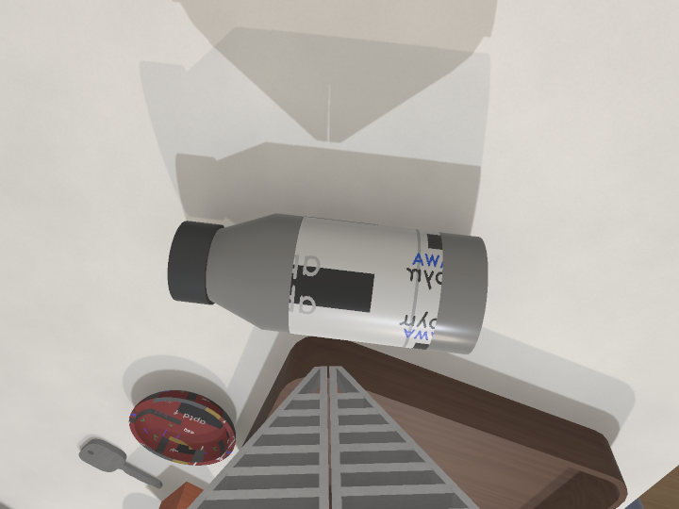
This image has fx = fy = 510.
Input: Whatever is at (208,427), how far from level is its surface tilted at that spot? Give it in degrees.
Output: 0 degrees
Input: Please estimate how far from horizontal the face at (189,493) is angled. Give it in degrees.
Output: 90 degrees
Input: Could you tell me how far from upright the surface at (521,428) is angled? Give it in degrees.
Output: 0 degrees
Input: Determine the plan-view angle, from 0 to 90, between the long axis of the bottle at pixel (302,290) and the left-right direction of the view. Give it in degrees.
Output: 5 degrees
